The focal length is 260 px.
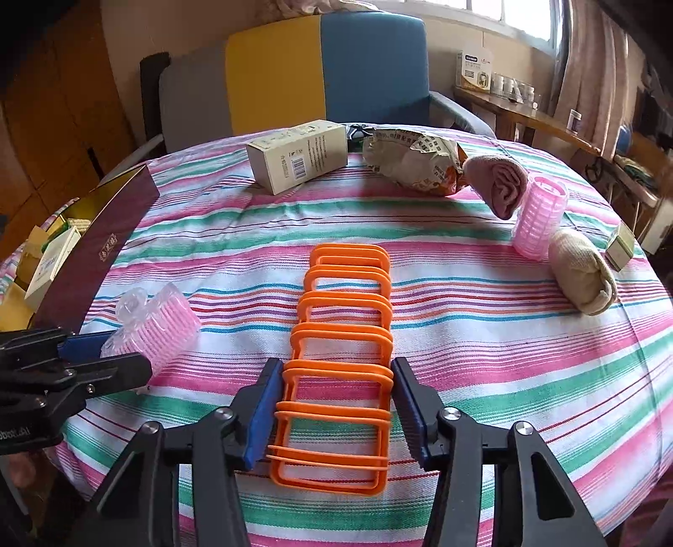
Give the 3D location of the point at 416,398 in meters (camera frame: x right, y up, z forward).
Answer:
(0.029, -0.037, 0.085)

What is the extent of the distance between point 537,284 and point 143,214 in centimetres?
42.2

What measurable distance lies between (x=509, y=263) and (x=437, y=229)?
2.54 inches

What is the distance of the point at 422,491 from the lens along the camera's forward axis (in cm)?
8.4

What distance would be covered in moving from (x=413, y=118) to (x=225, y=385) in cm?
98.2

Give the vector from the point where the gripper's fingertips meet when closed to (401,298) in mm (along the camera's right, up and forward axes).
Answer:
(38, 35, 22)

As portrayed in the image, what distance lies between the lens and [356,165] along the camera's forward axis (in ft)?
0.883

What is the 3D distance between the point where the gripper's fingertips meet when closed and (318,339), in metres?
0.018

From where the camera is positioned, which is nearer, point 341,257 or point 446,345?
point 446,345

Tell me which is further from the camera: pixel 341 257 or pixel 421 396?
pixel 341 257

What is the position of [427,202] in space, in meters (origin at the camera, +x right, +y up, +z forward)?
(0.084, 0.085, 0.216)

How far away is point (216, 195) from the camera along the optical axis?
0.252 m

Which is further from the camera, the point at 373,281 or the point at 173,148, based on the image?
the point at 173,148

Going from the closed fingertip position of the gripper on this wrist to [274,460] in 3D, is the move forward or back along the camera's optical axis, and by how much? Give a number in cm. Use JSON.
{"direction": "back", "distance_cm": 3.4}

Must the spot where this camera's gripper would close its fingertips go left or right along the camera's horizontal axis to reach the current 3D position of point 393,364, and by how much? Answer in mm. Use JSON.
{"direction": "right", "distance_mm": 25}

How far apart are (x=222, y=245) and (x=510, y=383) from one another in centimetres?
22.5

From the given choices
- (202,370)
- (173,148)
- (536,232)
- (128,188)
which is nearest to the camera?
(202,370)

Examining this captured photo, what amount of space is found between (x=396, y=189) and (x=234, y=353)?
20.4 cm

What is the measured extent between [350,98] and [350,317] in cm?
90.8

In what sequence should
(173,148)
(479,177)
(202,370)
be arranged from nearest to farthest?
(202,370) → (479,177) → (173,148)

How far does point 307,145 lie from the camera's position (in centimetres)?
22.5

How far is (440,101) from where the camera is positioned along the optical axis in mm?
595

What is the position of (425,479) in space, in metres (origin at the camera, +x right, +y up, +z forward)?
(0.039, -0.081, 0.087)

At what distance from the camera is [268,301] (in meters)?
0.155

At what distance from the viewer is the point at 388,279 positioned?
0.147 meters

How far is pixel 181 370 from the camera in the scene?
12.7 cm

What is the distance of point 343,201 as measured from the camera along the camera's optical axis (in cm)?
22.3
